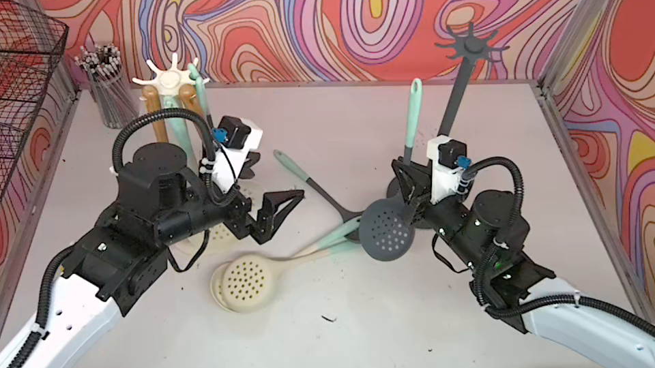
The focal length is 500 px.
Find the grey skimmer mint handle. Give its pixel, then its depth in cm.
(200, 84), 67.5 cm
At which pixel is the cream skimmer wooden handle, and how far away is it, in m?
(187, 95), 0.650 m
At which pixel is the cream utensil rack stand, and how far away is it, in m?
(171, 80), 0.677 m
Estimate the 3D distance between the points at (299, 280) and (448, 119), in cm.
39.3
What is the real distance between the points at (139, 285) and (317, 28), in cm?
78.2
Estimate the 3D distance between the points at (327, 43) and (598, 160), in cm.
64.5
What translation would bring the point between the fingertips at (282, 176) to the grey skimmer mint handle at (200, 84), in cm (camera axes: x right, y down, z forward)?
-11.0, -12.5, -1.4
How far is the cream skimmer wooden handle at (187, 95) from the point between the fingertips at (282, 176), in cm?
16.8
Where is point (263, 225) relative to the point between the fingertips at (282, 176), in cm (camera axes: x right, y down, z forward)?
-2.1, 5.2, -8.8
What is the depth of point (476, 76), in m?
1.259
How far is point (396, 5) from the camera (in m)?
1.106
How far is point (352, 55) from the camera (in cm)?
121.0
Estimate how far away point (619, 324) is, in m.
0.514
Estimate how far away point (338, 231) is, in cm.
94.5
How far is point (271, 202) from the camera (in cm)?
58.9
